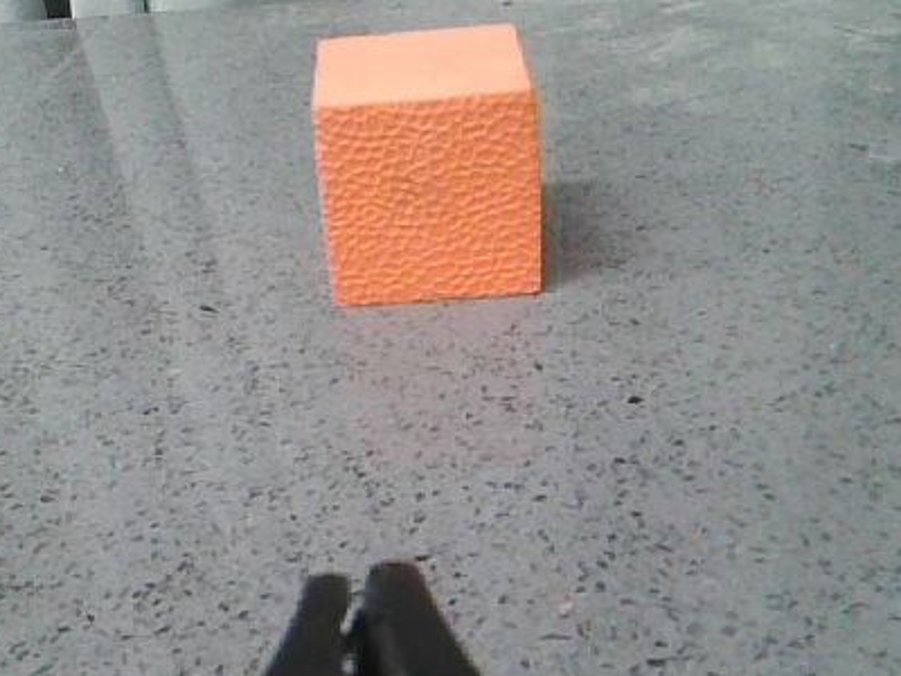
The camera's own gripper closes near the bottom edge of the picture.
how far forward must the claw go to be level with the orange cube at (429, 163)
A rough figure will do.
0.19 m.

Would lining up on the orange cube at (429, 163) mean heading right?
Yes.

